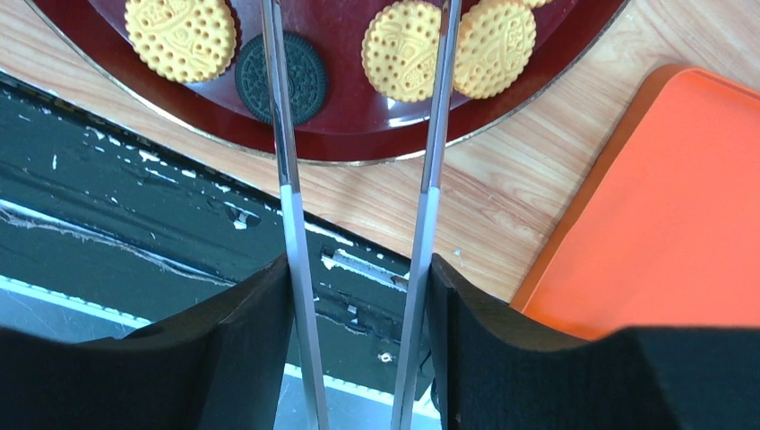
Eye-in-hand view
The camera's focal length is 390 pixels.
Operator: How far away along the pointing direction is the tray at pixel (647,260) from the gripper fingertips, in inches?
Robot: approx. 3 inches
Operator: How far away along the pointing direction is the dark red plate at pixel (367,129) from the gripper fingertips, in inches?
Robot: approx. 4 inches
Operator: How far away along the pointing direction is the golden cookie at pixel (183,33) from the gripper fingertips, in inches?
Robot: approx. 4 inches
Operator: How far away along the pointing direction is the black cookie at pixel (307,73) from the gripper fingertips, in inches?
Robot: approx. 4 inches
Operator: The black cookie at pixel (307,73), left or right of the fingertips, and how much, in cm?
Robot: 3 centimetres to the left
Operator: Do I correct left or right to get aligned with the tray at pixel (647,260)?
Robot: right
